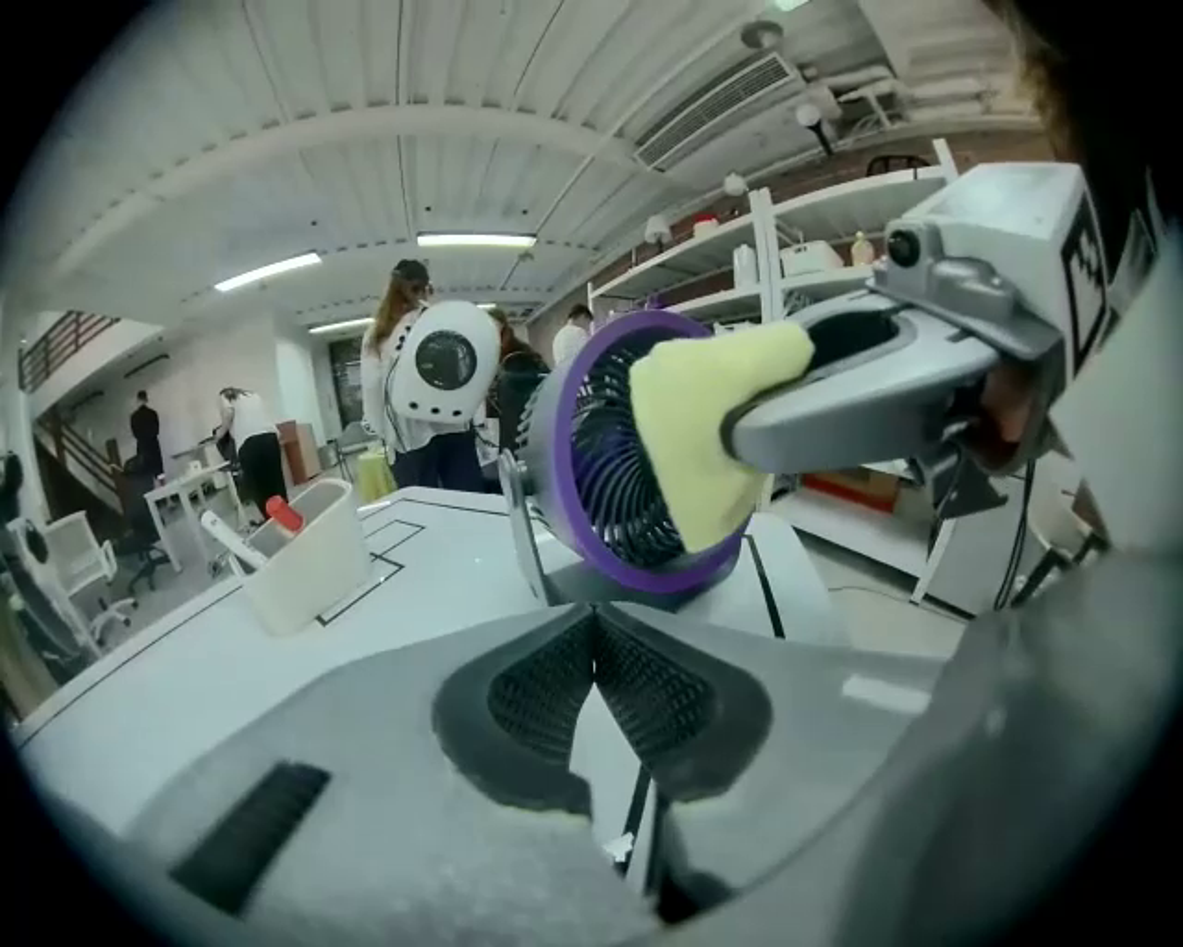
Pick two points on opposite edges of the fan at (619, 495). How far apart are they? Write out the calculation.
Real size ~ 12.4 cm
Opposite edges: (594, 335), (634, 591)
Size in pixels = sqrt((634 - 594)**2 + (591 - 335)**2) = 259 px
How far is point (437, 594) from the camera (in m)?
0.213
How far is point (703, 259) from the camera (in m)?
1.767
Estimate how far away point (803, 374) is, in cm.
8.6
